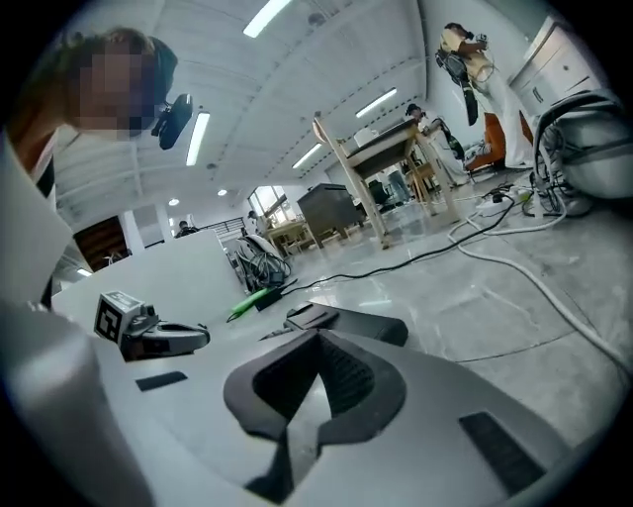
Prompt: I want to know how far the spot at pixel (304, 294) is from the camera. In cm, please. A rough figure will do.
Response: 54 centimeters

Prompt: Let me know the depth of the spot at pixel (270, 246). In cm, please. A rough figure will do.
Response: 111 centimeters

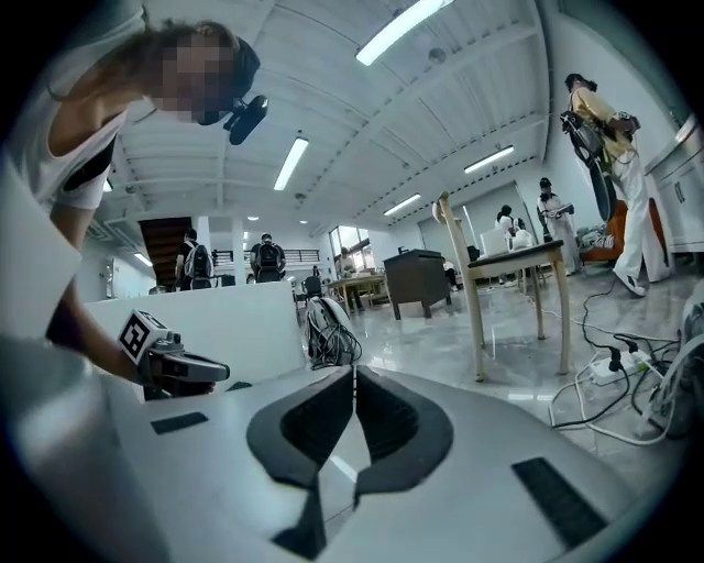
Prompt: I want to know how far the spot at pixel (380, 288) is from the camera. In cm, please. A rough figure will do.
Response: 529 centimeters

Prompt: Let me know the depth of the spot at pixel (426, 166). In cm, please. A rough figure will do.
Response: 317 centimeters

